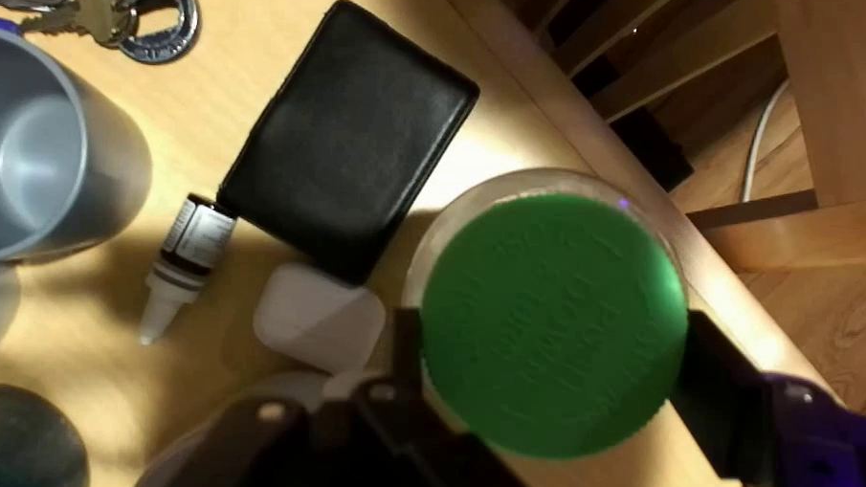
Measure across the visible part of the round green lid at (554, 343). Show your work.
Actual span ≈ 6.0 cm
Opposite edges: (554, 194), (554, 457)
Span in pixels = 457 - 194 = 263 px
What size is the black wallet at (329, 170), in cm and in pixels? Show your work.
Actual span ≈ 10.9 cm
Opposite edges: (285, 241), (410, 41)
Span in pixels = √((410 - 285)² + (241 - 41)²) = 236 px
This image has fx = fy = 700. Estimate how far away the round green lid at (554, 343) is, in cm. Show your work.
Depth = focal length · actual span / span in pixels = 700 · 6.0 / 263 = 16.0 cm
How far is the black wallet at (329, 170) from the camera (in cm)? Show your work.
Depth = focal length · actual span / span in pixels = 700 · 10.9 / 236 = 32.3 cm
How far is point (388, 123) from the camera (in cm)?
32.2
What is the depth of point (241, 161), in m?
0.326
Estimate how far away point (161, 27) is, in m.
0.340
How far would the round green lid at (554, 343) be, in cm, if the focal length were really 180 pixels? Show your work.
Depth = focal length · actual span / span in pixels = 180 · 6.0 / 263 = 4.1 cm
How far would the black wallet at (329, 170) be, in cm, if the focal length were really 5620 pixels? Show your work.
Depth = focal length · actual span / span in pixels = 5620 · 10.9 / 236 = 259.6 cm
